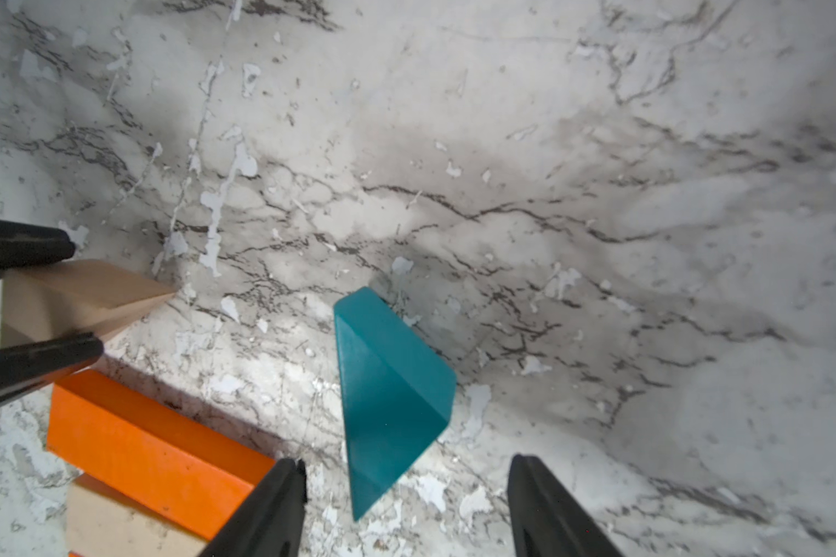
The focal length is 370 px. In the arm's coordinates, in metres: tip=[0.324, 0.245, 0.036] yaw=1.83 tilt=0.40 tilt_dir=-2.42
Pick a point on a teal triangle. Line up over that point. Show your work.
Teal triangle: at (396, 380)
Going straight down, the gripper lands at: (399, 483)
Offset right in the image ≈ 0.000 m
Offset up in the image ≈ 0.028 m
Image right, in the arm's axes = (cos(yaw), sin(yaw)) = (cos(1.83), sin(1.83)) = (-0.256, 0.967)
Image up, in the arm's axes = (-sin(yaw), cos(yaw)) = (-0.967, -0.256)
Move = offset right * image right + offset up * image up = 0.000 * (-0.256, 0.967) + 0.028 * (-0.967, -0.256) = (-0.027, -0.007) m
New position = tip + move = (0.324, 0.245) + (-0.027, -0.007) = (0.297, 0.238) m
Length of the move = sqrt((-0.027)^2 + (-0.007)^2) = 0.028 m
Lined up already (within 0.02 m)? 0.028 >= 0.02, so no
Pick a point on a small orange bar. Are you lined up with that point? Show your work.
Small orange bar: at (170, 462)
Going straight down, the gripper lands at: (399, 483)
Offset right in the image ≈ -0.085 m
Offset up in the image ≈ -0.015 m (as if seen from straight overhead; perspective puts the point's pixel above the landing spot)
Image right, in the arm's axes = (cos(yaw), sin(yaw)) = (cos(1.83), sin(1.83)) = (-0.256, 0.967)
Image up, in the arm's axes = (-sin(yaw), cos(yaw)) = (-0.967, -0.256)
Move = offset right * image right + offset up * image up = -0.085 * (-0.256, 0.967) + (-0.015) * (-0.967, -0.256) = (0.036, -0.078) m
New position = tip + move = (0.324, 0.245) + (0.036, -0.078) = (0.360, 0.167) m
Length of the move = sqrt(0.036^2 + (-0.078)^2) = 0.086 m
Lined up (within 0.02 m)? 0.086 >= 0.02, so no
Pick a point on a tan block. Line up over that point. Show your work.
Tan block: at (63, 298)
Going straight down, the gripper lands at: (399, 483)
Offset right in the image ≈ -0.097 m
Offset up in the image ≈ 0.042 m
Image right, in the arm's axes = (cos(yaw), sin(yaw)) = (cos(1.83), sin(1.83)) = (-0.256, 0.967)
Image up, in the arm's axes = (-sin(yaw), cos(yaw)) = (-0.967, -0.256)
Move = offset right * image right + offset up * image up = -0.097 * (-0.256, 0.967) + 0.042 * (-0.967, -0.256) = (-0.016, -0.105) m
New position = tip + move = (0.324, 0.245) + (-0.016, -0.105) = (0.308, 0.140) m
Length of the move = sqrt((-0.016)^2 + (-0.105)^2) = 0.106 m
Lined up already (within 0.02 m)? 0.106 >= 0.02, so no
